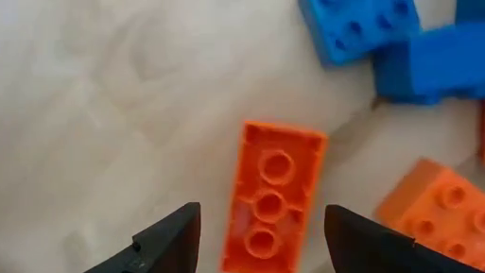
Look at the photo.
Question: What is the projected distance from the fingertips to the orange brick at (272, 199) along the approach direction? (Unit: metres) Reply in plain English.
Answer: In the pointing direction, the distance still to close between the jaws and the orange brick at (272, 199) is 0.011 metres.

